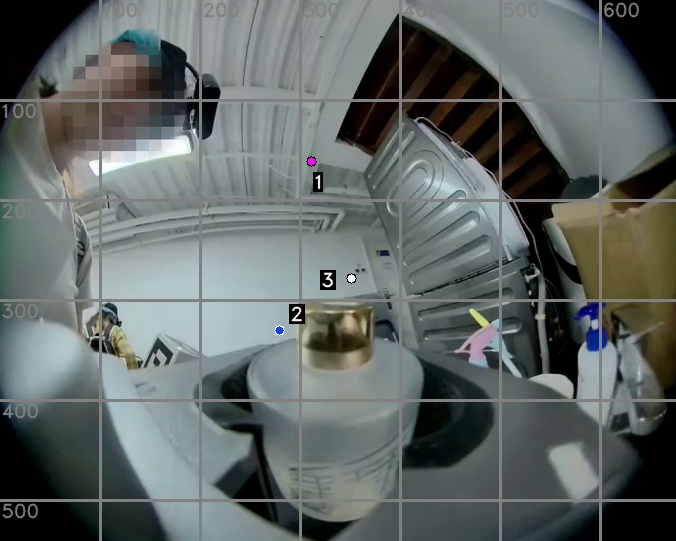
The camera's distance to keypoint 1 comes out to 1.4 m.
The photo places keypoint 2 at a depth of 1.8 m.
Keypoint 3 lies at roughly 2.4 m from the camera.
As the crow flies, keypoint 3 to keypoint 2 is 1.2 m.
